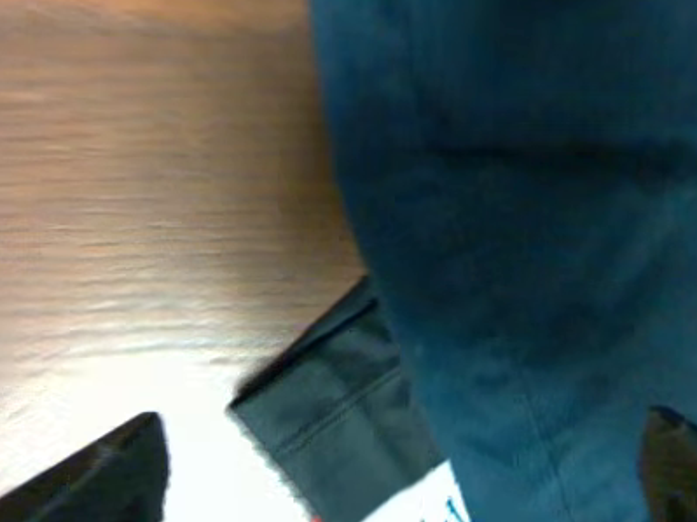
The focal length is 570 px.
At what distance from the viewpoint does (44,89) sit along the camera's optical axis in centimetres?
15.9

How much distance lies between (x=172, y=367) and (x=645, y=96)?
6.19 inches

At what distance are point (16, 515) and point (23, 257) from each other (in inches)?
4.43

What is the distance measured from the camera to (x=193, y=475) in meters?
0.167

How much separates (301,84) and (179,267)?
0.062 meters

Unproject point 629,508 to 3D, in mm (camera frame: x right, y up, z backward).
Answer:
(83, -73, -160)

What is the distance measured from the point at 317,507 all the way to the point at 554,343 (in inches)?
3.32

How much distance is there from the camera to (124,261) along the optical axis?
0.163 m

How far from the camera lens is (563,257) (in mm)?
159

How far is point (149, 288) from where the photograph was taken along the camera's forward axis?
0.163 meters

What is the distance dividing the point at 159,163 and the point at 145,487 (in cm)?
9.6

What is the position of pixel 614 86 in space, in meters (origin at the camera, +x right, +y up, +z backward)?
(0.077, 0.051, -0.158)

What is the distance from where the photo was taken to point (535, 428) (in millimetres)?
159

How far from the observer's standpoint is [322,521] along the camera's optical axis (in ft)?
0.554

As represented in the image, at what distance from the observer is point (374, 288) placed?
0.539ft

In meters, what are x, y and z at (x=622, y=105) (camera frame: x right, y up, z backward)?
(0.080, 0.045, -0.158)

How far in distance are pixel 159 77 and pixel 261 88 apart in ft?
0.090

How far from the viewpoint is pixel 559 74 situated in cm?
15.8
